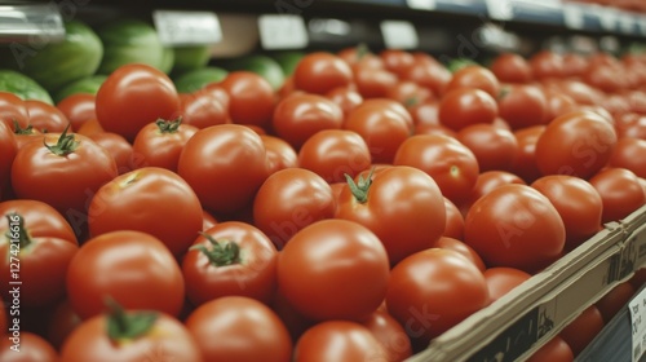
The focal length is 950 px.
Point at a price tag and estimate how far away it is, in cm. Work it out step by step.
Location: (186, 27)
Edges: (153, 21), (221, 31)
Span in the image = √((221 - 153)² + (31 - 21)²) = 69 px
True span ≈ 7.3 cm
Depth = focal length × true span / span in the image = 950 × 7.3 / 69 = 100.5 cm
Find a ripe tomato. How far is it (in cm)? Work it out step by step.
Location: (124, 274)
Edges: (67, 273), (181, 276)
Span in the image = √((181 - 67)² + (276 - 273)²) = 114 px
True span ≈ 6.9 cm
Depth = focal length × true span / span in the image = 950 × 6.9 / 114 = 57.5 cm
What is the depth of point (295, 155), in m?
0.81
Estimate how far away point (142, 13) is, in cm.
110.9
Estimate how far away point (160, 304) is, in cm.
57.5
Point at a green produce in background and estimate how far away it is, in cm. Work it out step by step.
Location: (131, 45)
Edges: (101, 40), (166, 51)
Span in the image = √((166 - 101)² + (51 - 40)²) = 66 px
True span ≈ 7.2 cm
Depth = focal length × true span / span in the image = 950 × 7.2 / 66 = 103.6 cm
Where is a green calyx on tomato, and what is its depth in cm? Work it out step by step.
Location: (220, 251)
Edges: (193, 246), (240, 260)
Span in the image = √((240 - 193)² + (260 - 246)²) = 49 px
True span ≈ 3.3 cm
Depth = focal length × true span / span in the image = 950 × 3.3 / 49 = 64.0 cm
